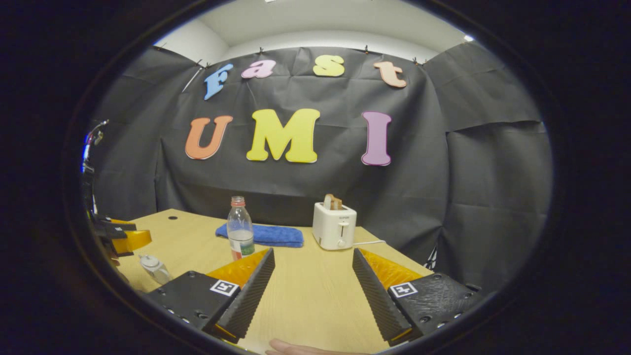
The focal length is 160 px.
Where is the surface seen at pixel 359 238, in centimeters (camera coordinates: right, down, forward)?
(18.5, 28.2, 62.8)

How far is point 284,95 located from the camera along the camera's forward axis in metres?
0.743

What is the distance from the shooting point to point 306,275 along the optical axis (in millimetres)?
354

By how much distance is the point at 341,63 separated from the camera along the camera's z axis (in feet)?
2.388

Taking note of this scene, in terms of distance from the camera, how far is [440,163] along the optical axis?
0.644 meters

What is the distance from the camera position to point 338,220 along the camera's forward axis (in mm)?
514

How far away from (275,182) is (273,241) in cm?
32.1

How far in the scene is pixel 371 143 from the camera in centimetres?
69.9

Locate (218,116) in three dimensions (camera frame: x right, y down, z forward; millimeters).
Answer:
(-603, -453, 748)

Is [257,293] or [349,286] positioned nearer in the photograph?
[257,293]

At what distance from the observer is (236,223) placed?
28.8 centimetres

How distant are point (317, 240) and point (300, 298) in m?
0.326

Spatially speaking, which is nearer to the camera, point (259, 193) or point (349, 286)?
point (349, 286)

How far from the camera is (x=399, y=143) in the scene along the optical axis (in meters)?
0.696

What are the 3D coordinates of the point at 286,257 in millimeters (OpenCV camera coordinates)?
(-99, 278, 453)

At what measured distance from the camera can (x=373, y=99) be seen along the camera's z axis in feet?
2.334

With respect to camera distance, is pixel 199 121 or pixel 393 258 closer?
pixel 393 258

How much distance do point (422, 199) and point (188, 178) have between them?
1320 millimetres

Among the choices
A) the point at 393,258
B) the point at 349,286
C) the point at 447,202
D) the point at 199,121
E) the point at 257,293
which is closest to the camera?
the point at 257,293

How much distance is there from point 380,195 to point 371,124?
398 millimetres

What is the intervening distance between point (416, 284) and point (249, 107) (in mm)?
982

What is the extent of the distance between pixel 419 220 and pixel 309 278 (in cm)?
64.9

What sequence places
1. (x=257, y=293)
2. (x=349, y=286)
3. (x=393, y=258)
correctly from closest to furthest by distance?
(x=257, y=293) < (x=349, y=286) < (x=393, y=258)
